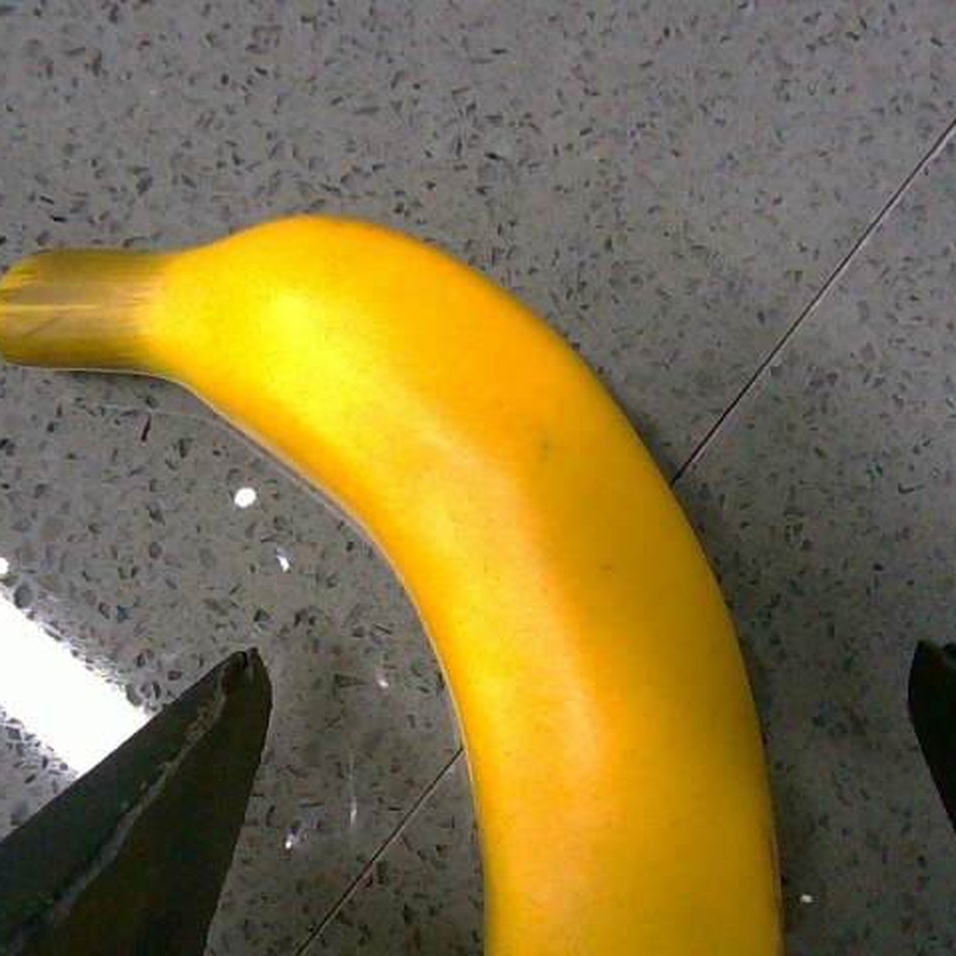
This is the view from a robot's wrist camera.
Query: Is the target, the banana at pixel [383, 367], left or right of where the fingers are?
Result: left
